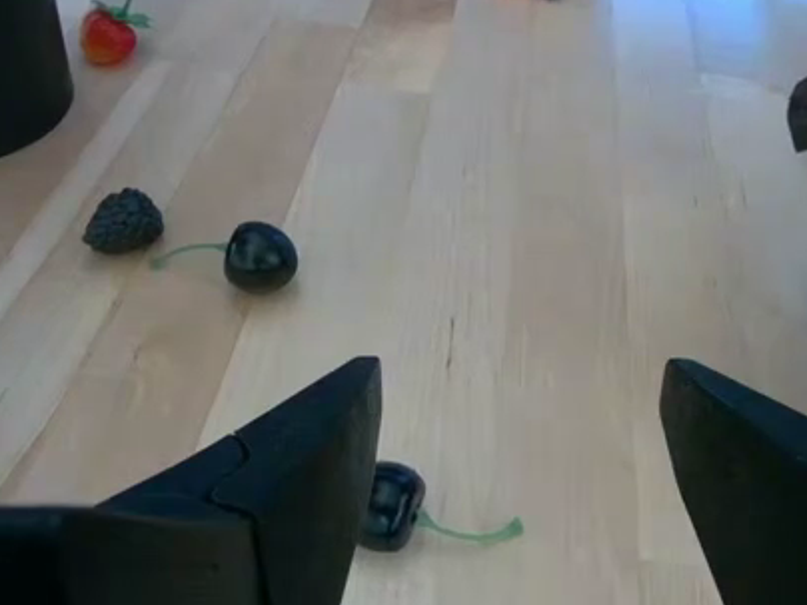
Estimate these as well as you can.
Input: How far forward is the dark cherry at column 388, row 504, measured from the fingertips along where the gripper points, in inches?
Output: 2.0 in
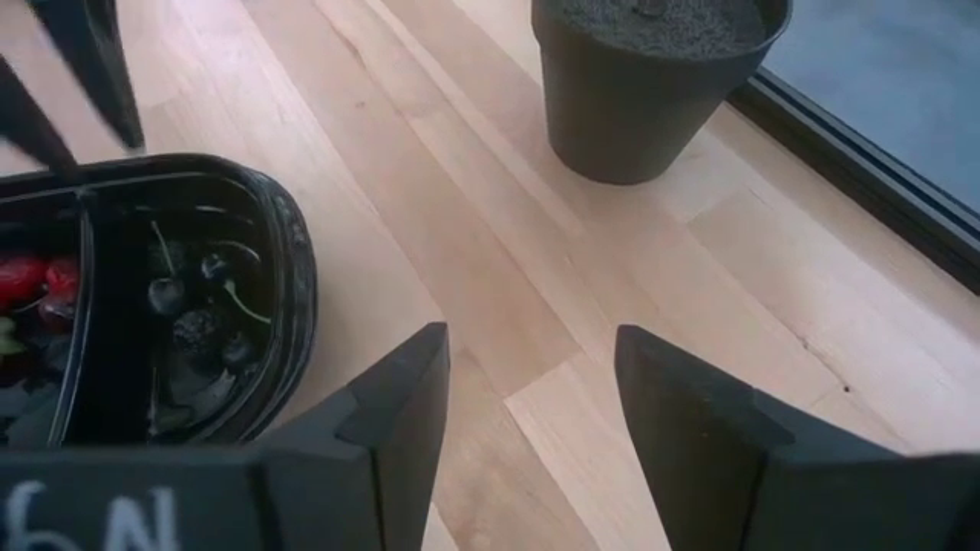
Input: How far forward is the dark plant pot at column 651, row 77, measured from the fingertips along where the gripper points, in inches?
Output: 5.3 in
